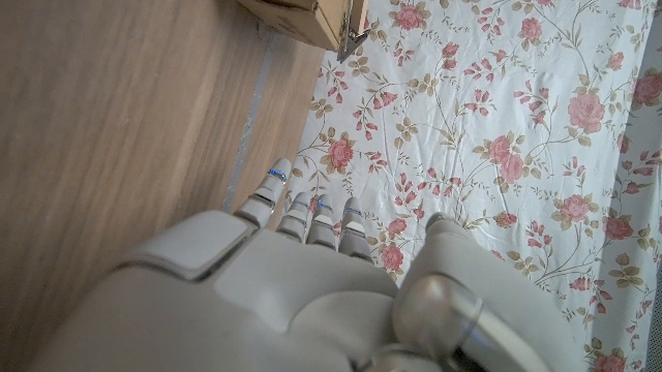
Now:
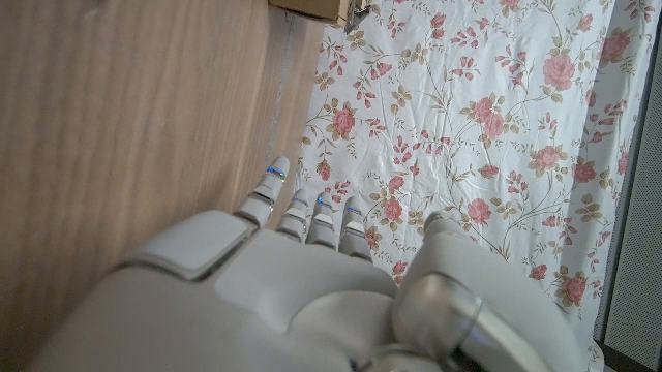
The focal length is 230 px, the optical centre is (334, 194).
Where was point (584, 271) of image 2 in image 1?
[623, 348]
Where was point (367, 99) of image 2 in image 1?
[368, 130]
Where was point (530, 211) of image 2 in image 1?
[554, 269]
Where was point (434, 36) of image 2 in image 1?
[446, 67]
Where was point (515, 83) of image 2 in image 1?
[536, 122]
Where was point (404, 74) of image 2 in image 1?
[411, 106]
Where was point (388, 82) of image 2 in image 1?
[392, 112]
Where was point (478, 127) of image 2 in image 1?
[493, 169]
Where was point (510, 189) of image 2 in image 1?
[531, 242]
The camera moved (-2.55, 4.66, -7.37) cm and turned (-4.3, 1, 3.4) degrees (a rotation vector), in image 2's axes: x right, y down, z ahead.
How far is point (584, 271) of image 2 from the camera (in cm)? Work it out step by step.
Match in image 1: (623, 348)
Lens distortion: small, but non-square pixels can throw off triangulation
Depth by eye ≈ 60.6 cm
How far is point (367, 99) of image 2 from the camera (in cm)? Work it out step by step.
Match in image 1: (368, 130)
Lens distortion: small, but non-square pixels can throw off triangulation
Depth by eye ≈ 58.7 cm
